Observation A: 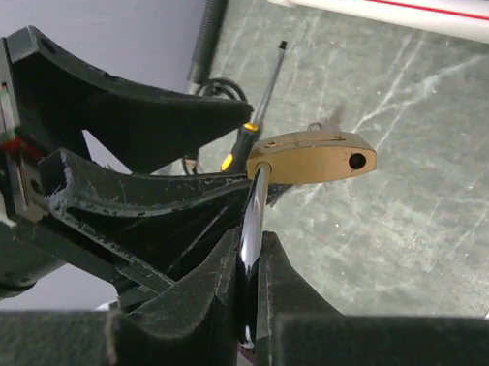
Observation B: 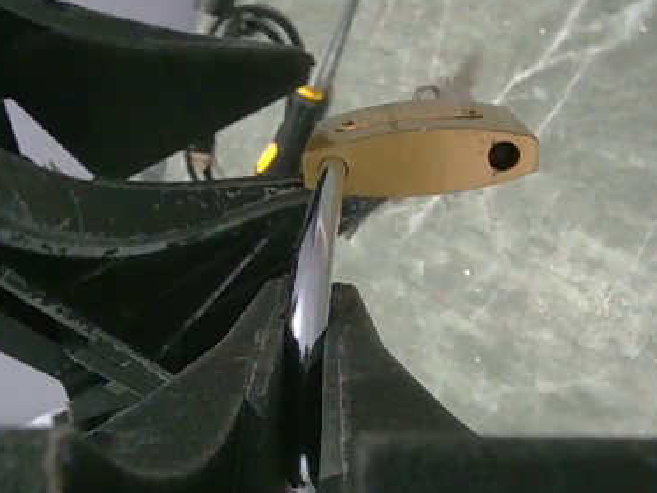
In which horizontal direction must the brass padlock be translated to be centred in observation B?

Left.

